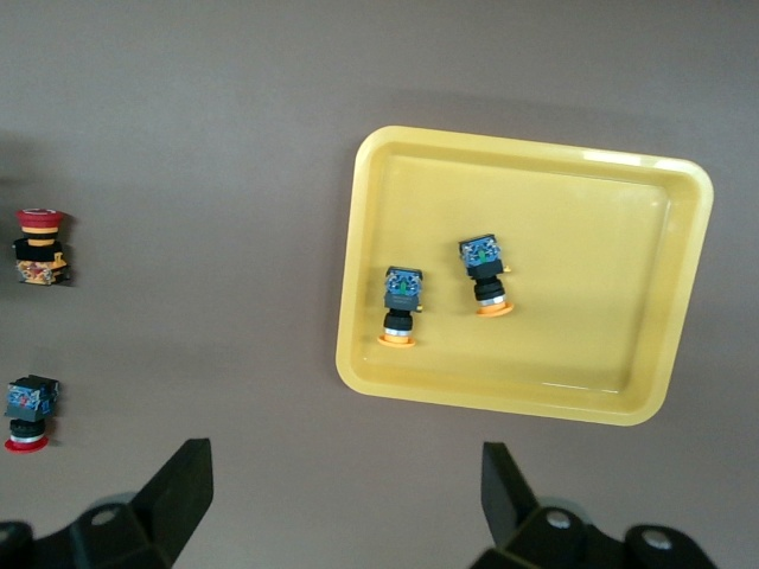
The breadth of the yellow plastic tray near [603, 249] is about thirty-three centimetres.
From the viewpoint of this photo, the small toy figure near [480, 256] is forty-four centimetres away.
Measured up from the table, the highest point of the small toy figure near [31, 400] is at three centimetres.
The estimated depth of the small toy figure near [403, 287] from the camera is forty-five centimetres.
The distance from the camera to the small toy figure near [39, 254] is forty-six centimetres.
